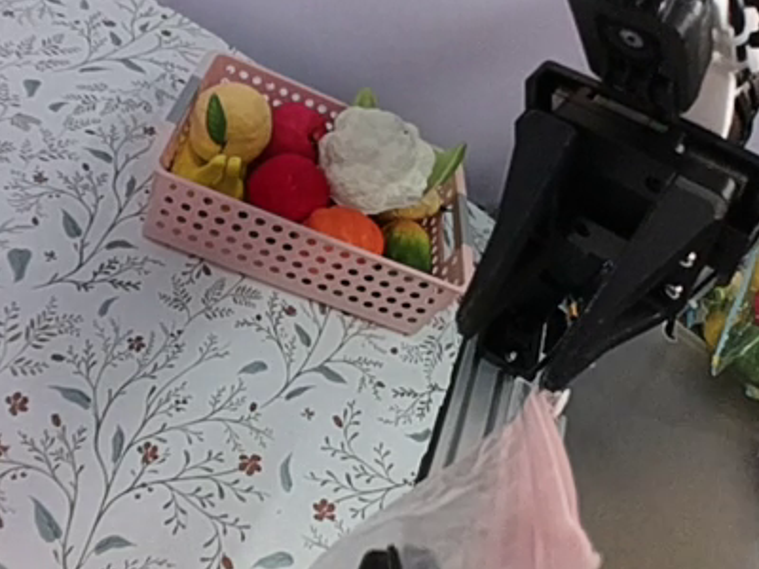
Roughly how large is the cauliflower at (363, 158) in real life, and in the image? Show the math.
True span ≈ 10.7 cm
Edge pixels: (318, 143), (428, 180)
Apparent span = √((428 − 318)² + (180 − 143)²) = 116 px
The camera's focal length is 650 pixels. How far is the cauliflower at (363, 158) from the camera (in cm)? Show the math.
Depth = focal length × true span ÷ apparent span = 650 × 10.7 ÷ 116 = 60.0 cm
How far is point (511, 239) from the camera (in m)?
0.21
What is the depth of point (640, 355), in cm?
77.7
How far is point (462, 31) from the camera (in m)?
0.78
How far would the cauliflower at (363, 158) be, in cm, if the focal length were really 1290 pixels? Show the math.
Depth = focal length × true span ÷ apparent span = 1290 × 10.7 ÷ 116 = 119.0 cm
